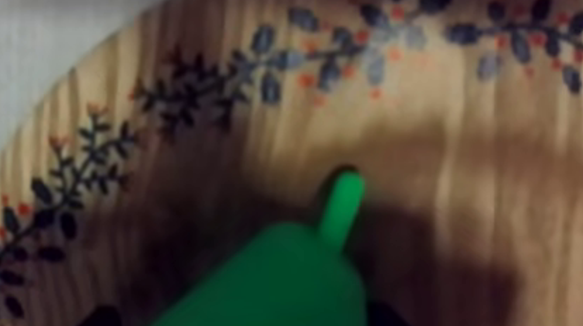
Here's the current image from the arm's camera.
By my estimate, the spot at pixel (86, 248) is 136 mm from the camera.
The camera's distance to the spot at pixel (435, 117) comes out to 129 mm.
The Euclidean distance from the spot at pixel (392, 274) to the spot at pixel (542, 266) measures 44 mm.
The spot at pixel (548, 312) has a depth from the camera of 143 mm.
